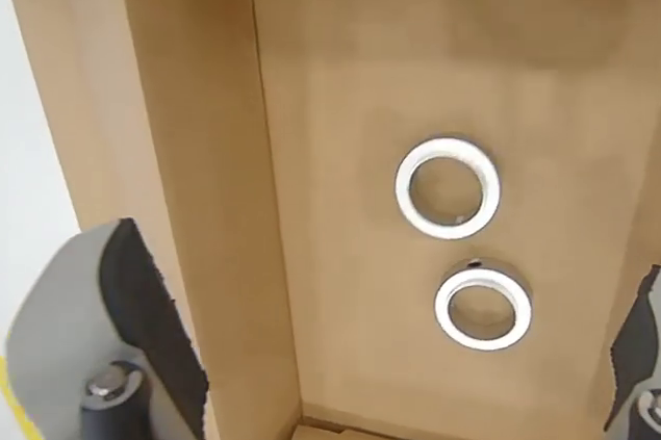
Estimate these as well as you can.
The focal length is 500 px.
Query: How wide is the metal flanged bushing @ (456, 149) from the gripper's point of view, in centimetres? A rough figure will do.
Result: I'd estimate 5 centimetres.
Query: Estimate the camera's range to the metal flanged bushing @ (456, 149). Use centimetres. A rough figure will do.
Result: Roughly 22 centimetres from the viewpoint.
